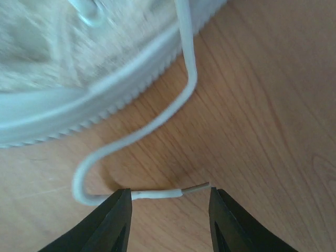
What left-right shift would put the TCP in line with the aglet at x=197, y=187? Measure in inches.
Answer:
right by 0.7
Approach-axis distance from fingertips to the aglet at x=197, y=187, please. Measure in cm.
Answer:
4.0
